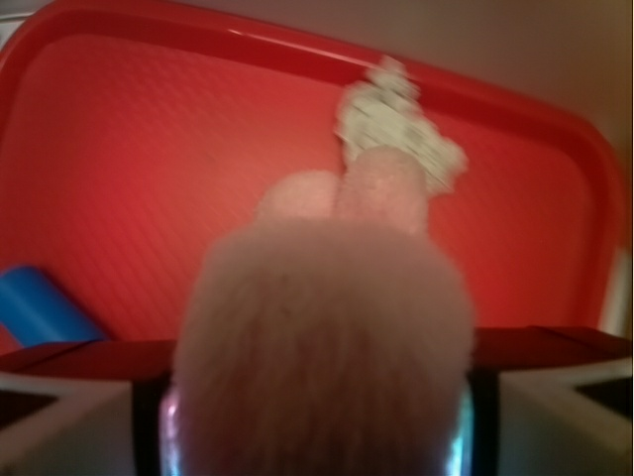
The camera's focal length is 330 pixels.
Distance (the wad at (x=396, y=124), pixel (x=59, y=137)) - 23.5 centimetres
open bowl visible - false
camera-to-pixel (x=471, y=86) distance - 21.9 centimetres
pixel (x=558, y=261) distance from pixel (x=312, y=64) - 23.6 centimetres
